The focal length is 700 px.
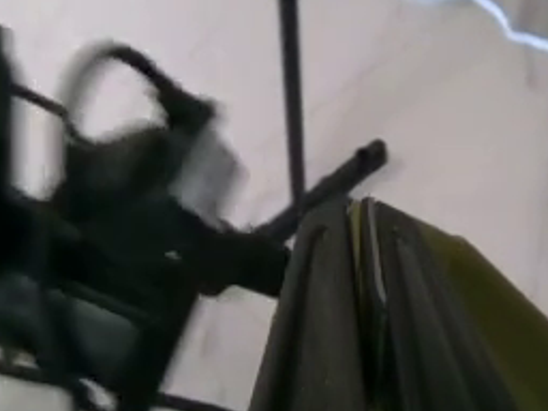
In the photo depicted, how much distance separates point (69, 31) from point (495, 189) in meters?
0.914

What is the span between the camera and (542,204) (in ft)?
3.720

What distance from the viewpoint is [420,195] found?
116.1cm

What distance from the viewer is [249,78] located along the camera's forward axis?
1.346 metres

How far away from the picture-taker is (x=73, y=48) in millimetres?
1428

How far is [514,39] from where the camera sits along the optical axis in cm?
136.3

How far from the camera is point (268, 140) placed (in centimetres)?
125.1

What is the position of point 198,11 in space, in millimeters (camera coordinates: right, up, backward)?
(-159, 403, -1473)

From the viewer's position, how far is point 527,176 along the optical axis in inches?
45.99

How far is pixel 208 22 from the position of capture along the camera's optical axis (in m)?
1.447

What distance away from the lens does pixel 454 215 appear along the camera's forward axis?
1134 mm

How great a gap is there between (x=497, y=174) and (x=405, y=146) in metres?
0.165

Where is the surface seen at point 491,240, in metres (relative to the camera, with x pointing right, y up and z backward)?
(0.349, -0.058, -1.100)

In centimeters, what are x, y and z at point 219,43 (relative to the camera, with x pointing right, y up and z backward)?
(-10.9, 32.2, -140.9)
